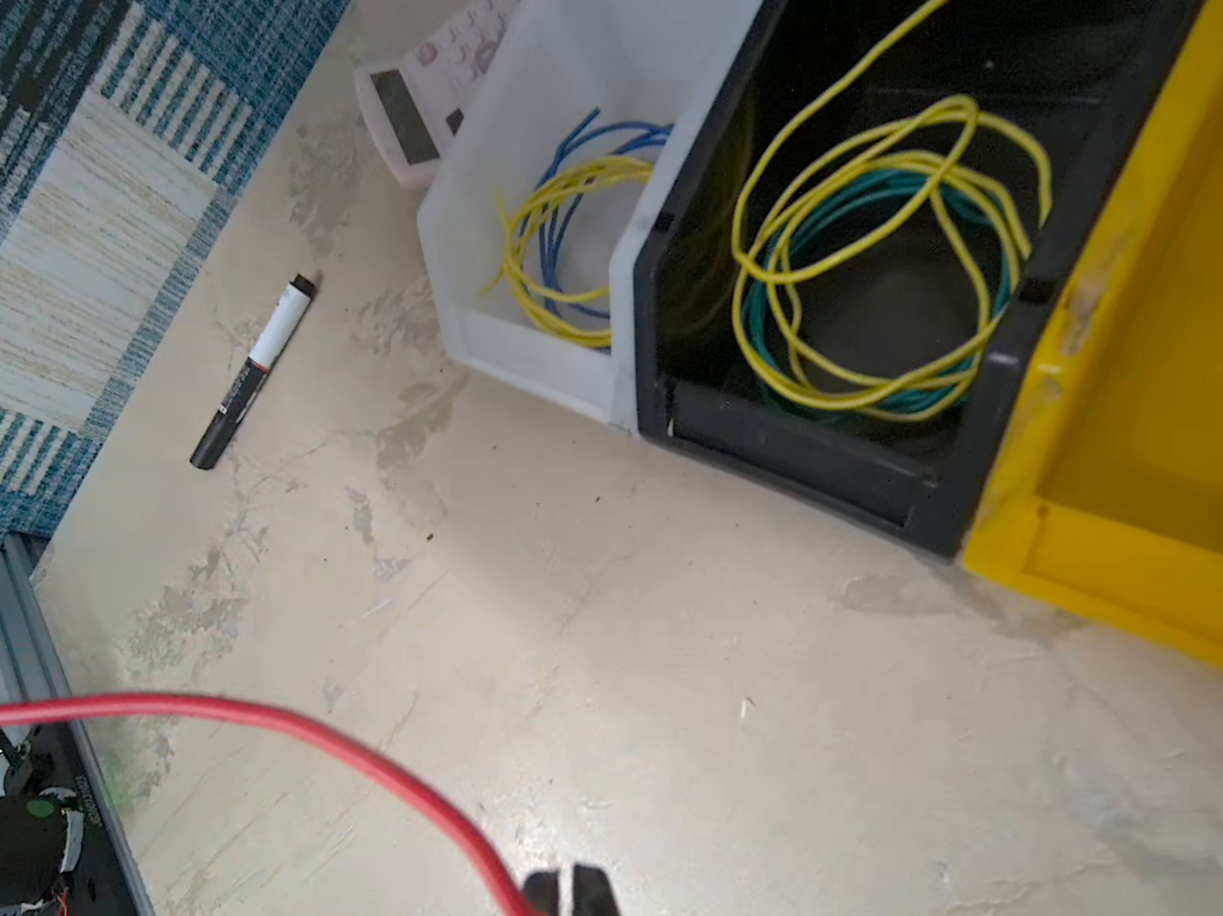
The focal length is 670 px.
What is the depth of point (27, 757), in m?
0.486
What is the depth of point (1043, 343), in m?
0.160
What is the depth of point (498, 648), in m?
0.316
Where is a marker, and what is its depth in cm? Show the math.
Location: (295, 301)
Opposite edges: (199, 468), (307, 279)
Apparent span = √((307 - 199)² + (468 - 279)²) = 218 px
Physical span ≈ 14.5 cm
Distance from the camera = focal length · physical span / apparent span = 670 · 14.5 / 218 = 44.6 cm
